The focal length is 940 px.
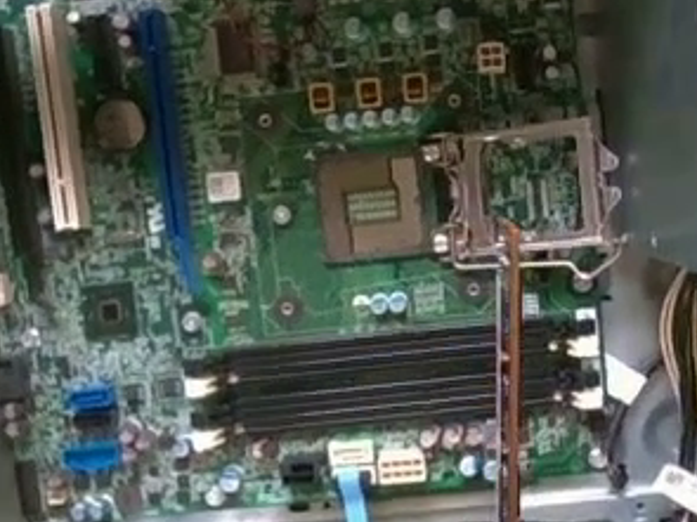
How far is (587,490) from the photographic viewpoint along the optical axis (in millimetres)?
380

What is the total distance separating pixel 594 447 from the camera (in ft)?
1.216

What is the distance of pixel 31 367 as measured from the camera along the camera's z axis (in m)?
0.391

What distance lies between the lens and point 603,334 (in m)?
0.369

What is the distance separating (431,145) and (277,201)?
65 mm

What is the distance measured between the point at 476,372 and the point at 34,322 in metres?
0.180

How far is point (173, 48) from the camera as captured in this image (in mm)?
375

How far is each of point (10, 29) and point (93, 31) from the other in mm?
34

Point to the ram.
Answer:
[506, 407]

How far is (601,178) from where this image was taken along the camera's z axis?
33.7 cm

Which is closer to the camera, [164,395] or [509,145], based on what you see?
[509,145]

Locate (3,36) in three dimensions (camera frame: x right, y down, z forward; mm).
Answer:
(-132, -86, 372)

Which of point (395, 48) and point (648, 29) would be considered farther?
point (395, 48)

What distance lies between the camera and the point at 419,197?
36.7 centimetres

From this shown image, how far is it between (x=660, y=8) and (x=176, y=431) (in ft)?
0.815

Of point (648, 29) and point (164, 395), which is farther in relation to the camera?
point (164, 395)

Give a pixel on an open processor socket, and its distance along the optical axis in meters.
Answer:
(386,201), 0.370 meters

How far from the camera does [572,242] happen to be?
33.8 cm

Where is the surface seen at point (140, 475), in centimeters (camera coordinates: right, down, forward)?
(-8.5, 8.9, 39.1)
